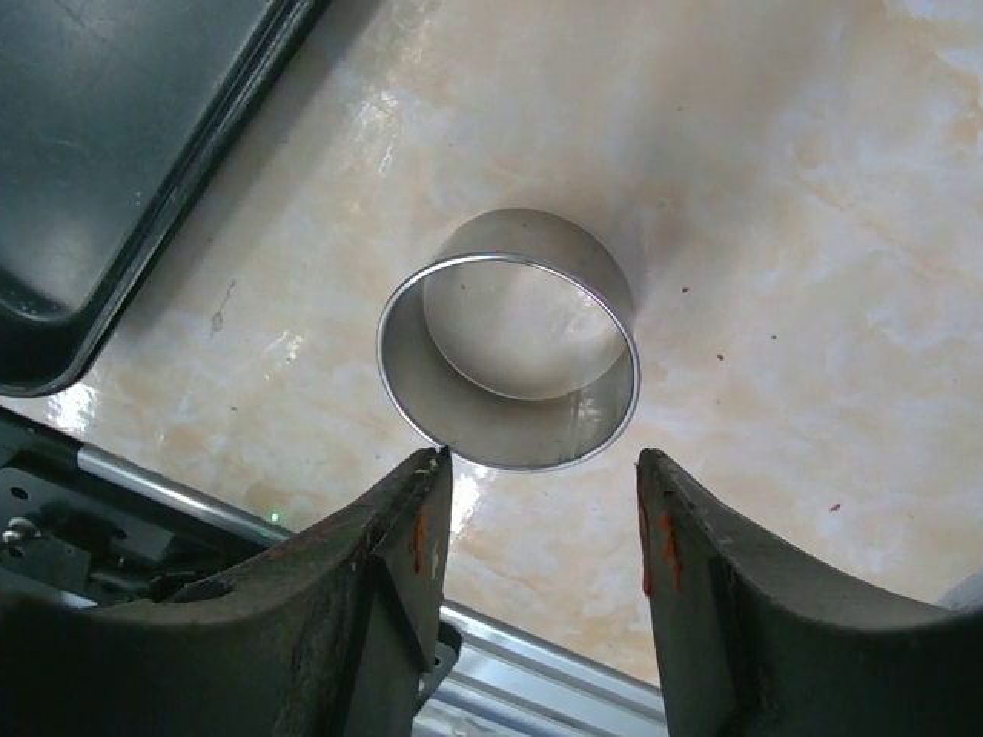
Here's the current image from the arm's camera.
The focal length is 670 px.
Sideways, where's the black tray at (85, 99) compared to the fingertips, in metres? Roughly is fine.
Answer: left: 0.13
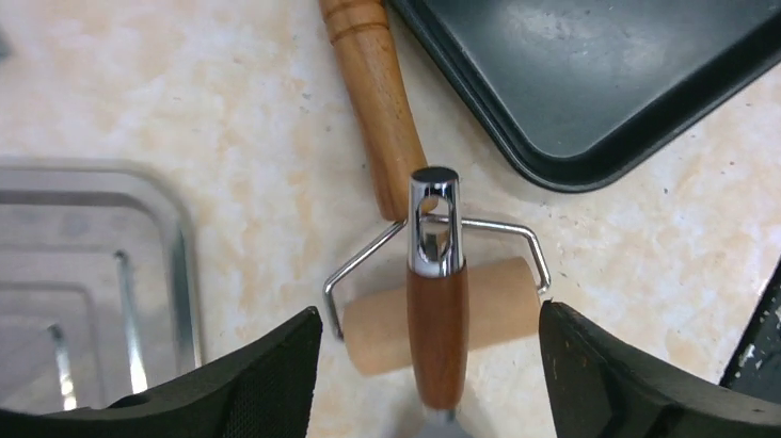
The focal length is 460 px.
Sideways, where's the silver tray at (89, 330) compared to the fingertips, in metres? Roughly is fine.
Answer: left: 0.20
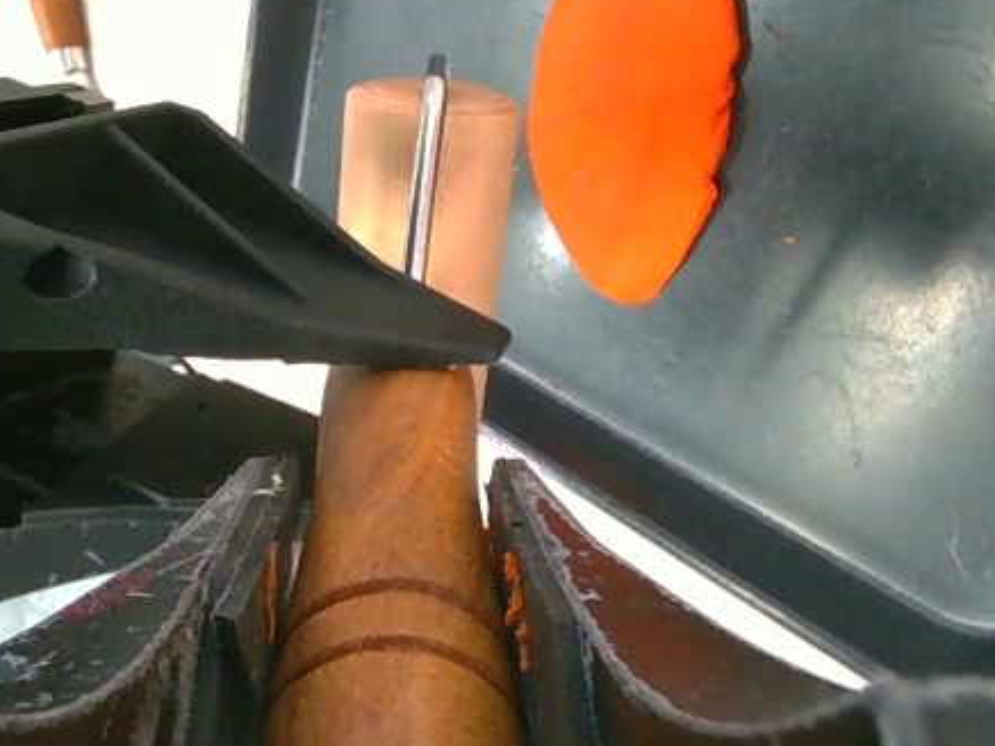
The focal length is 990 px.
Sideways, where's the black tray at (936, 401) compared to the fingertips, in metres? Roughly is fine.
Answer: right: 0.14
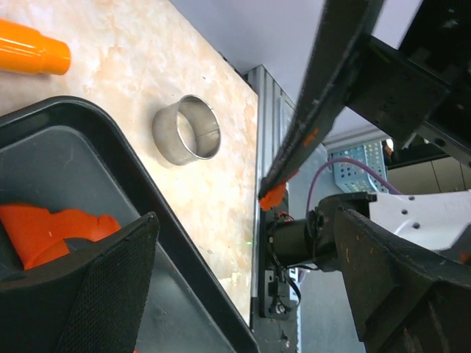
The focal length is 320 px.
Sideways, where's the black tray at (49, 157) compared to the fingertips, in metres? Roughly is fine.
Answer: left: 0.15
